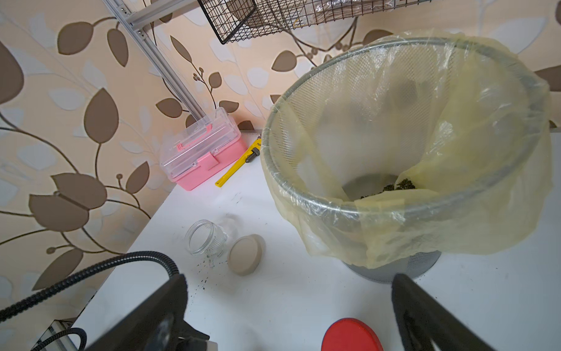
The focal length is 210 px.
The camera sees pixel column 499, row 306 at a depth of 11.2 inches.
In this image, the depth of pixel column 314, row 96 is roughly 13.0 inches.
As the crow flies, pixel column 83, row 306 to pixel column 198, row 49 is 33.2 inches.
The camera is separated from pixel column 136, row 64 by 28.1 inches.
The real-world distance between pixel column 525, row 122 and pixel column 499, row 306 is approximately 10.9 inches.
